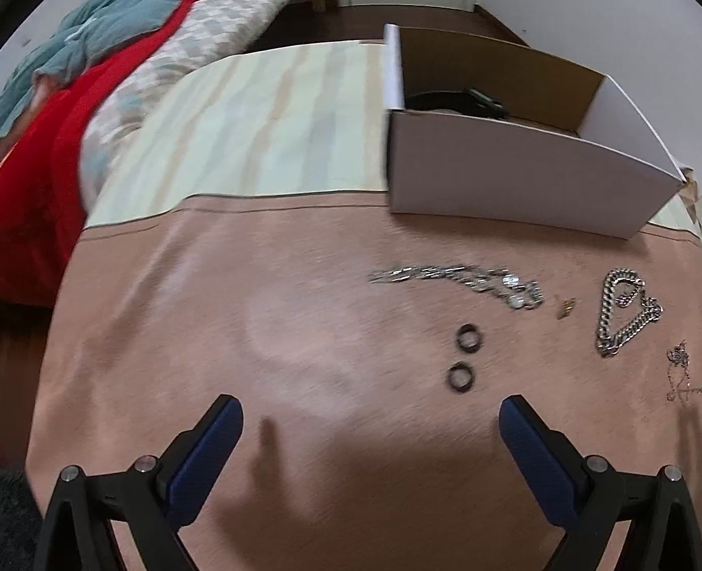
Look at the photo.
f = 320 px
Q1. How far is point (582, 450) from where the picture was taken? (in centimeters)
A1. It's 10.8 cm away.

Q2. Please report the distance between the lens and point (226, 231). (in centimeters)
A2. 17.2 cm, roughly.

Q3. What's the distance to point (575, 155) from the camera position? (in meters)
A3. Around 0.107 m.

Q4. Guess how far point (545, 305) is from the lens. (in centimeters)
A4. About 14.1 cm from the camera.

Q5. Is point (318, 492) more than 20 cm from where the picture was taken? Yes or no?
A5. no

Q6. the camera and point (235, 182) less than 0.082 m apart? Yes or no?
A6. no

